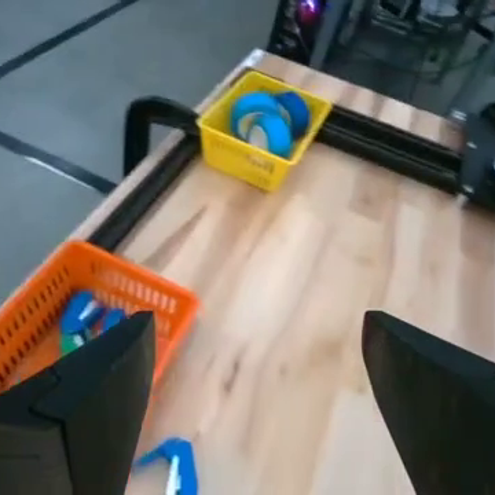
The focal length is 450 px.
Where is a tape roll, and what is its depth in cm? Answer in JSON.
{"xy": [256, 103], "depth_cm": 50.7}
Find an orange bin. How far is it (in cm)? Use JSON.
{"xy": [13, 345], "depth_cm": 30.9}
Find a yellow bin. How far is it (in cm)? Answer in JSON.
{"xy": [233, 156], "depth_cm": 48.3}
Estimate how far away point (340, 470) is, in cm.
31.8
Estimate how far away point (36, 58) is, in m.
2.175
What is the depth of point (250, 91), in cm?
56.2
